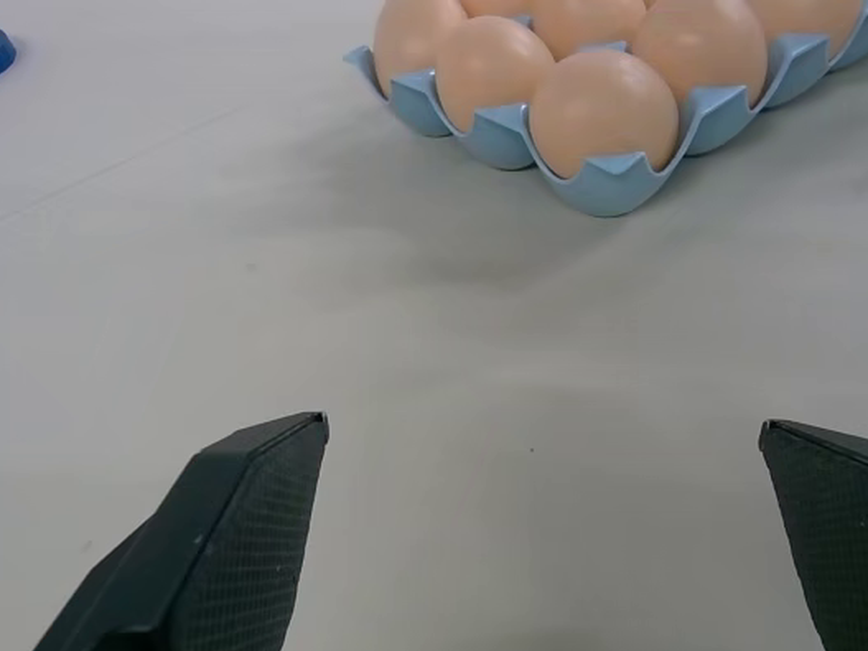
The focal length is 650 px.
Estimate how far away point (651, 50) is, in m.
0.212
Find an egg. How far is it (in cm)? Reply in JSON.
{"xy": [602, 103], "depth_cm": 19.1}
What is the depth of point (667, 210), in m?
0.228
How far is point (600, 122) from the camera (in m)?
0.192
